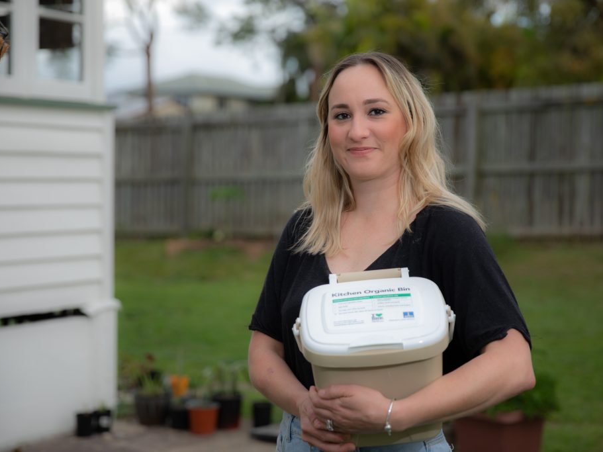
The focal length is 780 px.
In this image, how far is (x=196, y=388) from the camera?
4.97m

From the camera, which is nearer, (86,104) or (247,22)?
(86,104)

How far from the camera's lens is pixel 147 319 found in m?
7.99

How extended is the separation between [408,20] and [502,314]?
1704 cm

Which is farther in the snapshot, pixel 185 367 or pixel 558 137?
pixel 558 137

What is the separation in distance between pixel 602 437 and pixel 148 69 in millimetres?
16984

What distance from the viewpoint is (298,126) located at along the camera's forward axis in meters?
11.6

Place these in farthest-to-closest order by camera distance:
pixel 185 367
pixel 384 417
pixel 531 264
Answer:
pixel 531 264
pixel 185 367
pixel 384 417

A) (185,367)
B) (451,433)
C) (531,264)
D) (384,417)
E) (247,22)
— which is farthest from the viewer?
(247,22)

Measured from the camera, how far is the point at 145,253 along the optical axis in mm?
11910

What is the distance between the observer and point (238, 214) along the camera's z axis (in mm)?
12126

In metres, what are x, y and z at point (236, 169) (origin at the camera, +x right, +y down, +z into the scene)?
(-1.02, -0.88, 12.20)

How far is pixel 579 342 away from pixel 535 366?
88 centimetres

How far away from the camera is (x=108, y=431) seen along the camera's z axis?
4611 mm

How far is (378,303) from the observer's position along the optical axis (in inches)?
64.5

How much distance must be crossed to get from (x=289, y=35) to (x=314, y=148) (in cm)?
2469

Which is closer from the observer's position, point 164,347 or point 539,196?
point 164,347

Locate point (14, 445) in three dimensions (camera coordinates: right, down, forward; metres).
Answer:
(-1.60, 1.22, 4.34)

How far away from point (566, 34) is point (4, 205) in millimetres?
11404

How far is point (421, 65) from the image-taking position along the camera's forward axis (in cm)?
1831

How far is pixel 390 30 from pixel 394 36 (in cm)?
24

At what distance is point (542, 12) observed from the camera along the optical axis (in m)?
13.2

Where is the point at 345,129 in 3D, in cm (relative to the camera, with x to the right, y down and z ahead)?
(11, -24, 190)
